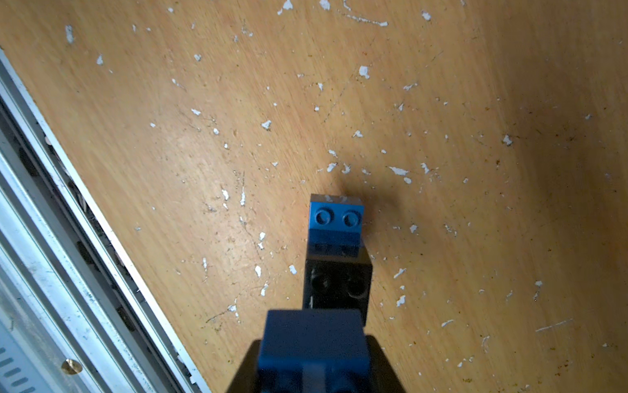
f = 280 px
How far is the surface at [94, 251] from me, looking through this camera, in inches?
It's 9.7 in away.

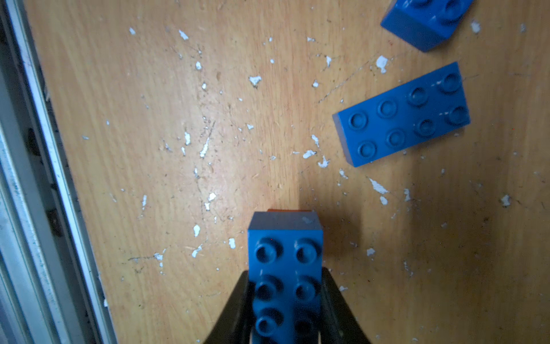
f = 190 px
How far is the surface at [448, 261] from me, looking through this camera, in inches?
It's 5.4 in away.

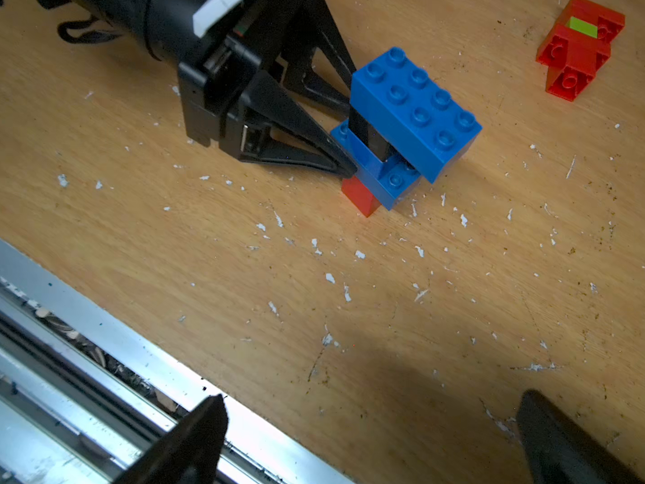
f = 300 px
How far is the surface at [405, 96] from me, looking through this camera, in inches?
It's 5.7 in away.

